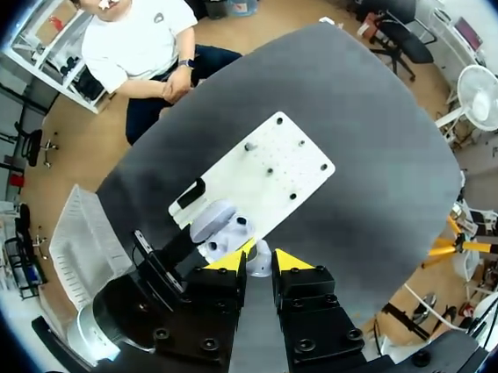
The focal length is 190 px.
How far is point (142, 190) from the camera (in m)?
0.34
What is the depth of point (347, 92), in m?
0.36
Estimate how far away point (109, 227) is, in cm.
32.4
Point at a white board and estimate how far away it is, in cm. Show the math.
Position in the image: (264, 195)
Endpoints: (222, 158), (280, 222)
Span in the image = sqrt((280 - 222)^2 + (222 - 158)^2) = 86 px
Physical span ≈ 15.9 cm
Distance = focal length * physical span / span in the image = 190 * 15.9 / 86 = 35.1 cm
